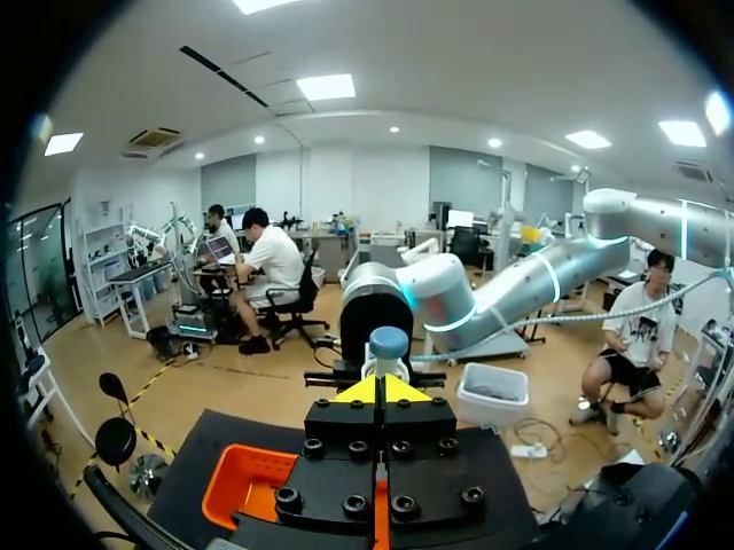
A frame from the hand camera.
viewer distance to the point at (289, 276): 187.1 centimeters
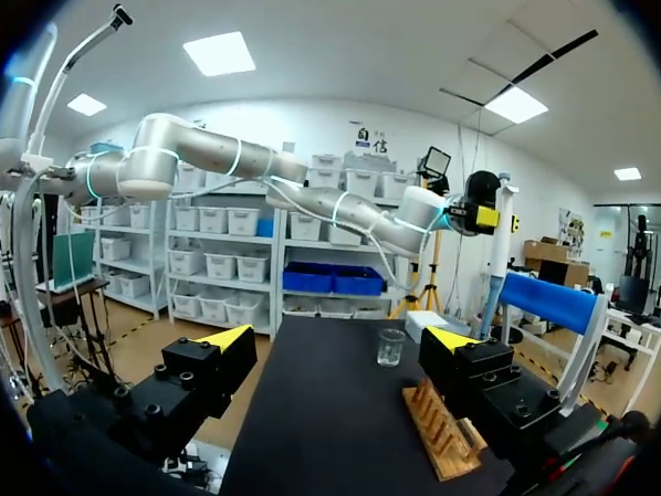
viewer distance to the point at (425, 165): 169.8 centimeters
